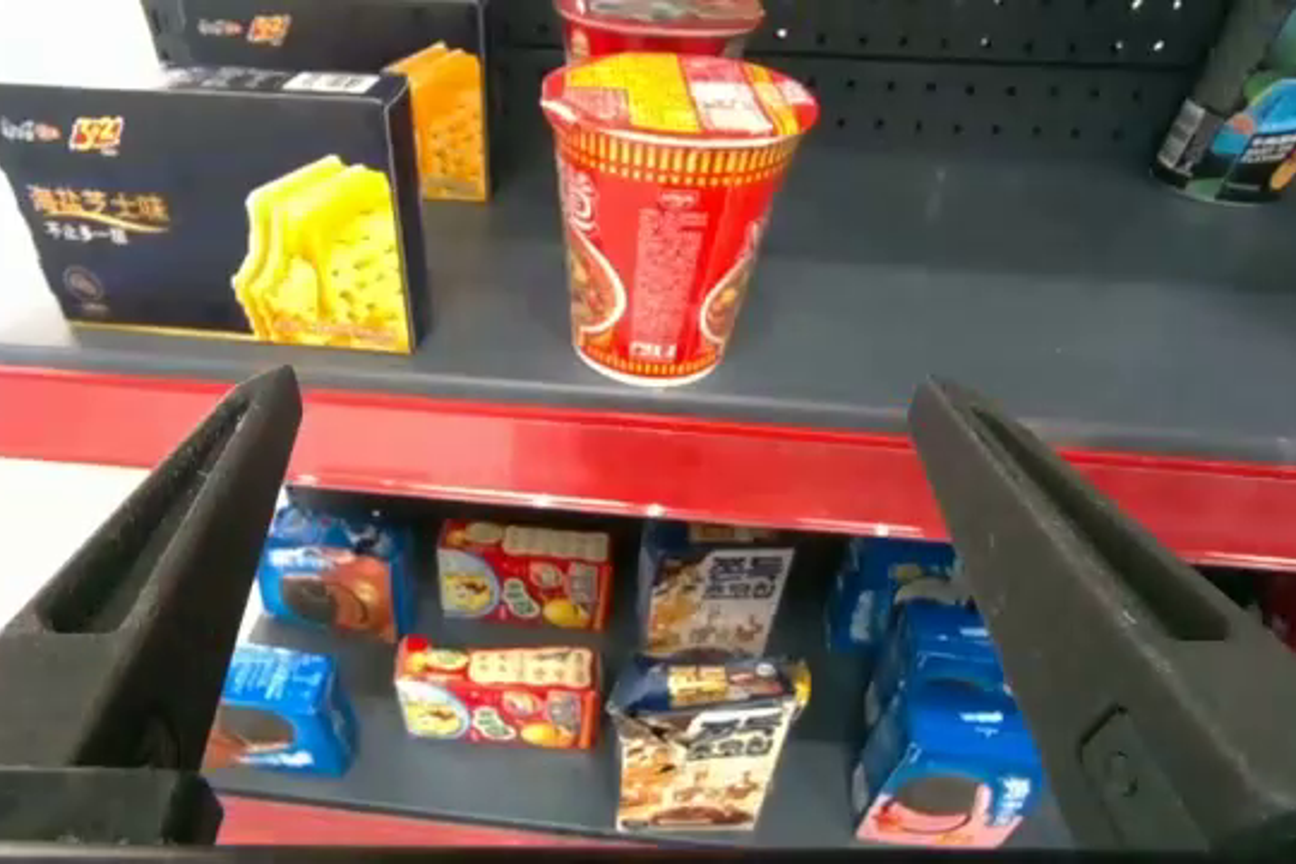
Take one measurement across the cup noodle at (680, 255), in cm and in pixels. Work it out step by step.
Physical size ~ 11.5 cm
Edges: (680, 56), (680, 382)
Size in pixels = 382 - 56 = 326 px
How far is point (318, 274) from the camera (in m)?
0.279
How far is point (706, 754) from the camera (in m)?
0.482
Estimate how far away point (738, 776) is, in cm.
49.9
